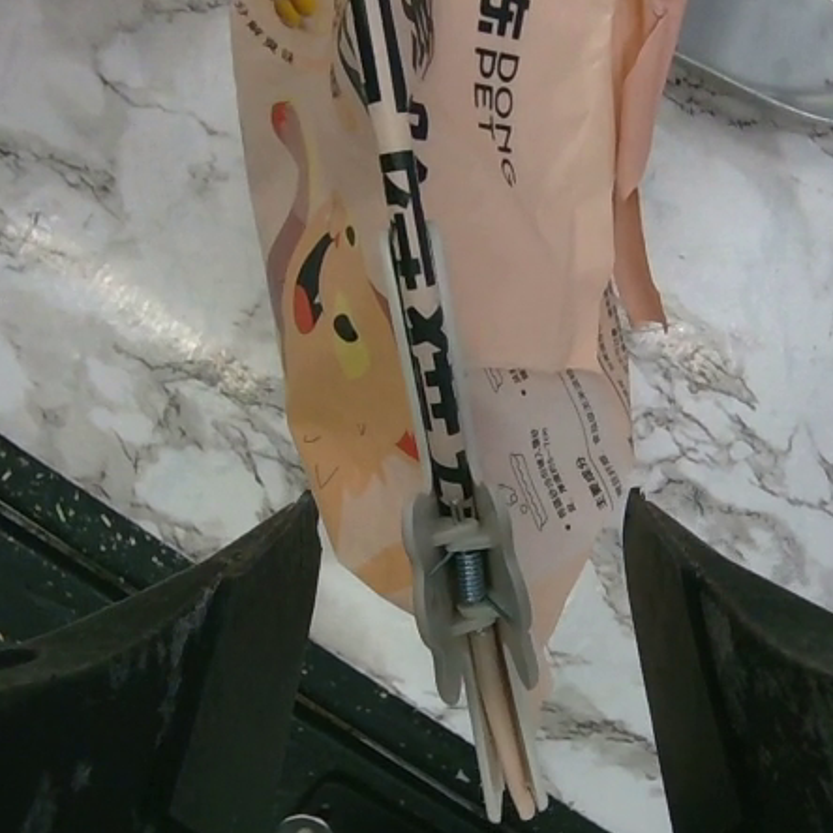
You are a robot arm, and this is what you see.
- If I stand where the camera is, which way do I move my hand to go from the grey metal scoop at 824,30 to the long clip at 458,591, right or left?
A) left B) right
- A)
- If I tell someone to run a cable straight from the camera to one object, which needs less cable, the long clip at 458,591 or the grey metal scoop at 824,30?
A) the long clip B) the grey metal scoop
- A)
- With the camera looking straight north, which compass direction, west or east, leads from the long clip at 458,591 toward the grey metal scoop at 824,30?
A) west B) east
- B)
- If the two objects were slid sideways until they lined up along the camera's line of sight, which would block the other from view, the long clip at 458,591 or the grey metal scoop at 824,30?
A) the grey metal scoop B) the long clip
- B)
